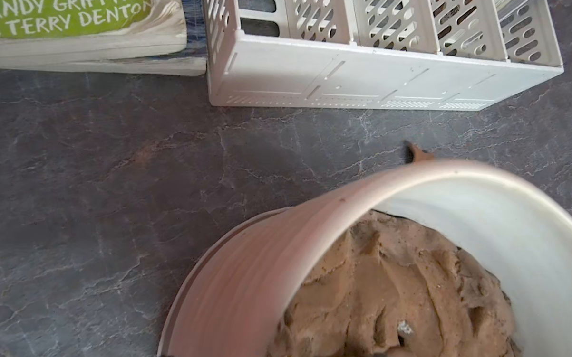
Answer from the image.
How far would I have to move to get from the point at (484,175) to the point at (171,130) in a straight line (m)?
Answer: 0.212 m
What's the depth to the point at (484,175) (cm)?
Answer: Around 12.3 cm.
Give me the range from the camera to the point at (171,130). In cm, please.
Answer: About 25.1 cm.
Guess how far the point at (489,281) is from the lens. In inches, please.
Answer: 6.8 in from the camera.
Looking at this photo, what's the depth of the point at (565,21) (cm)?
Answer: Around 52.2 cm.
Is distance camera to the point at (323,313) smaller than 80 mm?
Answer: no
